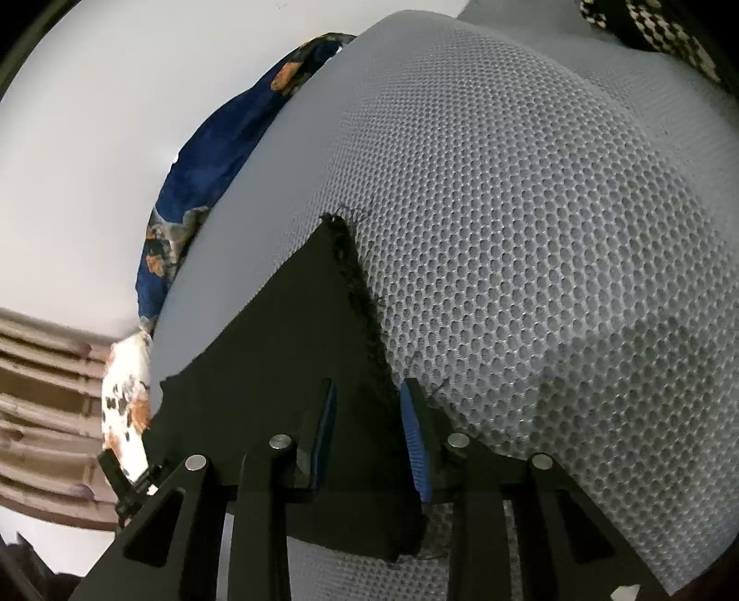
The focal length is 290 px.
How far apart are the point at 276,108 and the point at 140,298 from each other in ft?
2.28

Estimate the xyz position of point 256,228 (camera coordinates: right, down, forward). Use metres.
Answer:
(-0.117, -0.090, 0.275)

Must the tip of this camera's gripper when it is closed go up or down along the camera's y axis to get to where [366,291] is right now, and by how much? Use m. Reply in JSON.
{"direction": "up", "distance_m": 0.048}

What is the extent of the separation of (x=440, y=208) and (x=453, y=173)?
0.02 meters

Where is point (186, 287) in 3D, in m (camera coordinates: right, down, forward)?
(-0.358, -0.052, 0.480)

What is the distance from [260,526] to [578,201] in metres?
0.14

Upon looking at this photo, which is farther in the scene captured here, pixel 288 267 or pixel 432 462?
pixel 288 267

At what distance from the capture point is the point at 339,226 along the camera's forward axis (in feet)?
0.56

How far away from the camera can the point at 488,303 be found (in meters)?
0.10

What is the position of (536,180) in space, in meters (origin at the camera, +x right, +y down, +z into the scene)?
(0.072, -0.057, 0.097)

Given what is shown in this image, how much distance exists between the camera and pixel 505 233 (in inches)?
4.16

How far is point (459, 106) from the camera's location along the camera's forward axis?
128 mm

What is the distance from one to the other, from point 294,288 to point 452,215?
114mm

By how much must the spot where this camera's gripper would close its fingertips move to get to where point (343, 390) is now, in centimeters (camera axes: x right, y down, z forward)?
(-1.4, 0.3, 1.4)

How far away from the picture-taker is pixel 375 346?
137mm

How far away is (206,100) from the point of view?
33.9 centimetres

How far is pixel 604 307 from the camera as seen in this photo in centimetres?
7.4

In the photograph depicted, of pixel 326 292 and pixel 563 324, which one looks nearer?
pixel 563 324

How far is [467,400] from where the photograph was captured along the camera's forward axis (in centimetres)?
10.3

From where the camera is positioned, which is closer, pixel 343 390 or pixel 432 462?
pixel 432 462

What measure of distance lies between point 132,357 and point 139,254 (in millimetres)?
416

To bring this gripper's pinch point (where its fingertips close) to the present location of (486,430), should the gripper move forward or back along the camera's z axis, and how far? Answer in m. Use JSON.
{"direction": "back", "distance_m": 0.034}

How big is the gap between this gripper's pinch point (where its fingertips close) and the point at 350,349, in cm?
2.7

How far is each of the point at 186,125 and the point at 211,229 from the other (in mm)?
233

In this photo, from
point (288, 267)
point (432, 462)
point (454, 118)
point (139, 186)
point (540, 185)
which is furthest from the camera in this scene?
point (139, 186)

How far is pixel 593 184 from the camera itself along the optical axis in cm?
7.9

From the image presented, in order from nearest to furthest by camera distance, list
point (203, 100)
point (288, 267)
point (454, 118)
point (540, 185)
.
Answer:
point (540, 185) → point (454, 118) → point (288, 267) → point (203, 100)
